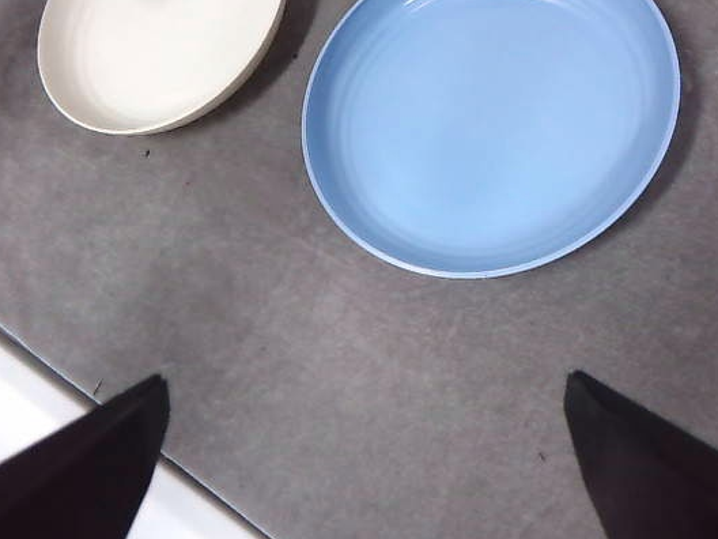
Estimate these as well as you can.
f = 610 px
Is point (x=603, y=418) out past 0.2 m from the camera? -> no
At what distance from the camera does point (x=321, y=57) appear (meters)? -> 0.359 m
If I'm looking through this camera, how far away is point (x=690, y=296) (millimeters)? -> 292 mm
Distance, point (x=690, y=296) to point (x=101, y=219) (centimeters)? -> 36.1 cm
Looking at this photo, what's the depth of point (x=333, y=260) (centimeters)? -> 35.9 cm
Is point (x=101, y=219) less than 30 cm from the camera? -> no
